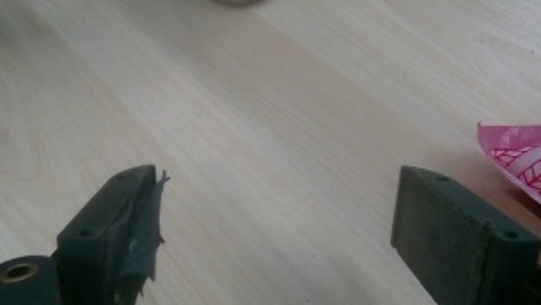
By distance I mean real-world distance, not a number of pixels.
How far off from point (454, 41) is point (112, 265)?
0.585 feet

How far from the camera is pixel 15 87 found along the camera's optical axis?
0.171 meters

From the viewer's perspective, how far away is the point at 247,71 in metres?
0.176

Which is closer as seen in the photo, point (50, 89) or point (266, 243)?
point (266, 243)

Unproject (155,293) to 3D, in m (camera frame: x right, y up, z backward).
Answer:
(-0.039, -0.047, -0.125)

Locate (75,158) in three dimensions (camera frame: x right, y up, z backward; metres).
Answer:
(-0.080, -0.002, -0.152)

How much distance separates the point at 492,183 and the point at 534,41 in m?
0.082

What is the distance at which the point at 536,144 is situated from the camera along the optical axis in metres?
0.133

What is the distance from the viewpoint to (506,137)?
5.39 inches

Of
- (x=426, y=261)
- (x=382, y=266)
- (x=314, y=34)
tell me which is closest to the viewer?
(x=426, y=261)

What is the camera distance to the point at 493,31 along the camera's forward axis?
188mm

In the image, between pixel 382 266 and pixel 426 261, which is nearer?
pixel 426 261

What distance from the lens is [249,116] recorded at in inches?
6.40

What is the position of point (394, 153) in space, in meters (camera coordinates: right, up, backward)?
(0.048, 0.000, -0.153)

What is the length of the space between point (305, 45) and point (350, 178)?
71 mm

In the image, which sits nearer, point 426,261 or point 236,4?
point 426,261

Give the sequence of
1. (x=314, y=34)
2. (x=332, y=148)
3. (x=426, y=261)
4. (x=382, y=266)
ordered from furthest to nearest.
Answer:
(x=314, y=34)
(x=332, y=148)
(x=382, y=266)
(x=426, y=261)

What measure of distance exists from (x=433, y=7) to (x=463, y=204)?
0.153 m

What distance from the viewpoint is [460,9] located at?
0.643 feet

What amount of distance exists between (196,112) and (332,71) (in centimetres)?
6.3

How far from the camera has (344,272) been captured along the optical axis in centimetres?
12.9

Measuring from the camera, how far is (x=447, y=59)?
17.9 centimetres

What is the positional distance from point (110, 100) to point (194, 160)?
5.1 cm
